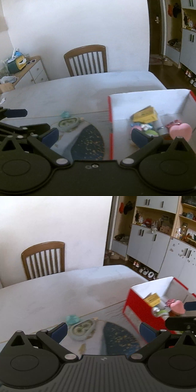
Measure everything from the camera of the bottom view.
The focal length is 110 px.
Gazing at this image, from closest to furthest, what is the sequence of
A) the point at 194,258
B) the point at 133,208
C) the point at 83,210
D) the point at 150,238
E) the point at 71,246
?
the point at 83,210, the point at 71,246, the point at 194,258, the point at 150,238, the point at 133,208

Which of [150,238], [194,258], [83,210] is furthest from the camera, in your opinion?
[150,238]

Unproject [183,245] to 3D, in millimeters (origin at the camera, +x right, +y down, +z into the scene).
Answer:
(1430, -833, 1365)

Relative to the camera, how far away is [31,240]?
2.832ft

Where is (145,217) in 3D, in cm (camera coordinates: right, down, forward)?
(111.7, -184.5, 208.4)

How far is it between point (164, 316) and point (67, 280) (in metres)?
0.44

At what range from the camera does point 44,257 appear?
103.9cm

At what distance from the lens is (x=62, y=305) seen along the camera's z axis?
39.6 centimetres

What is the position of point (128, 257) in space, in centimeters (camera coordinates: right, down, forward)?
(77.9, -95.7, 276.5)

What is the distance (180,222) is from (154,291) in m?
2.07

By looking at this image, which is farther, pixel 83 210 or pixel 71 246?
pixel 71 246

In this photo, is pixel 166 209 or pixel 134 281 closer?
pixel 134 281

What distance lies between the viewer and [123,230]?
2767mm

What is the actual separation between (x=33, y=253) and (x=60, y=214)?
18.19 inches

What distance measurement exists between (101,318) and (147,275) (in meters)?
2.22

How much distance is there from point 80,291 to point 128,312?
218 mm

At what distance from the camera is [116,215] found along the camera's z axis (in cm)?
248.2

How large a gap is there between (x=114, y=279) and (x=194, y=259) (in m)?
1.70

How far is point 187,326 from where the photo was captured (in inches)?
4.14

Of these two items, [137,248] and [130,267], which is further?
[130,267]

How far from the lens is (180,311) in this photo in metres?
0.35

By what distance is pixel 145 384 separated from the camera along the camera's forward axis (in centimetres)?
3.3

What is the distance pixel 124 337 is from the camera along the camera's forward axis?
12.56 inches
